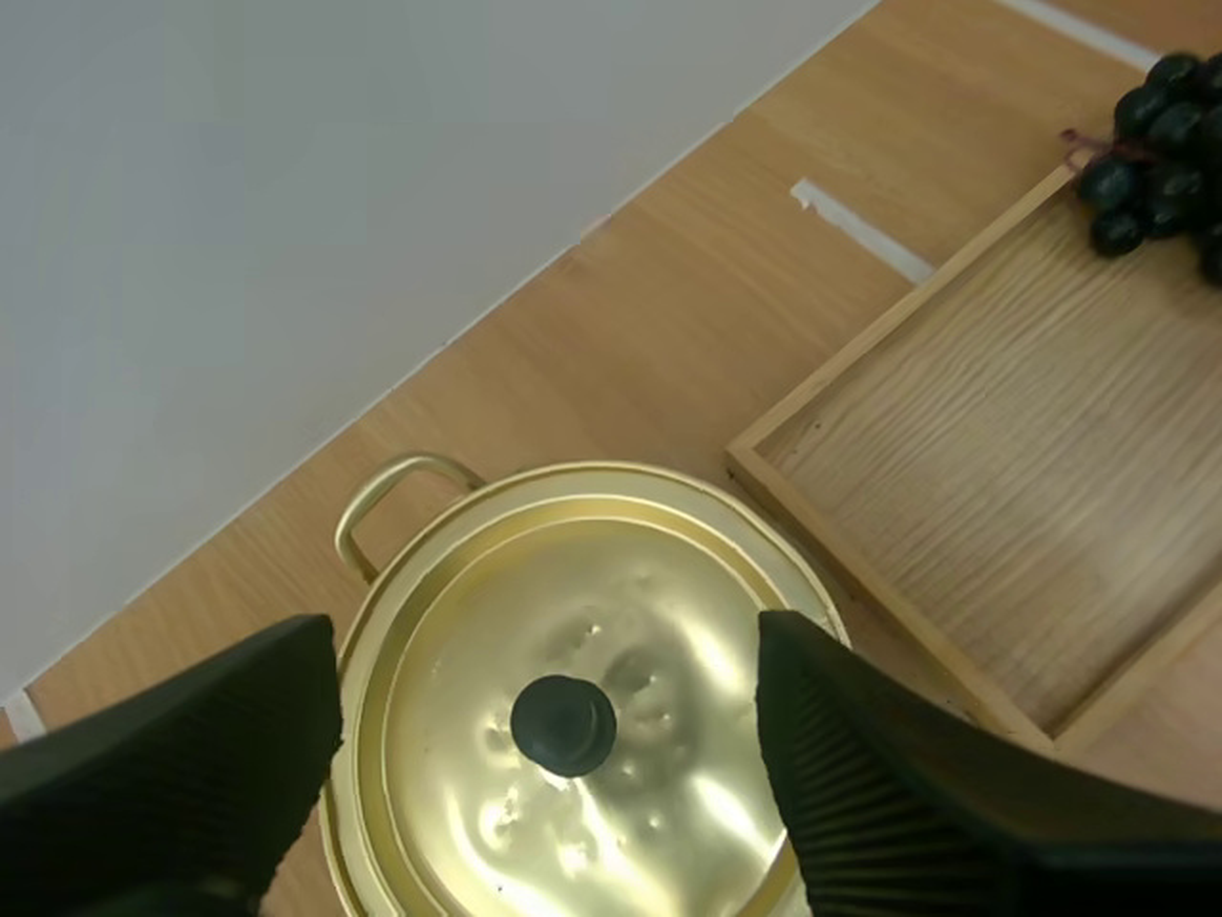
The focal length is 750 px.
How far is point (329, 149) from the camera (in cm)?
26.7
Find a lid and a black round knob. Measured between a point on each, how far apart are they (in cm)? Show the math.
Lid: at (548, 759), depth ≈ 20.0 cm
Black round knob: at (562, 721), depth ≈ 20.2 cm
Offset in the image plane ≈ 1.0 cm
Depth offset = 20.2 - 20.0 = 0.2 cm
Distance = √(offset in the image plane² + depth offset²) = √(1.0² + 0.2²) = 1.0 cm
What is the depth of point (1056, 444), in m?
0.294
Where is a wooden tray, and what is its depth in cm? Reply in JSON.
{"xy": [1003, 459], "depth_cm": 29.6}
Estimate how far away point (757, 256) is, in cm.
36.6
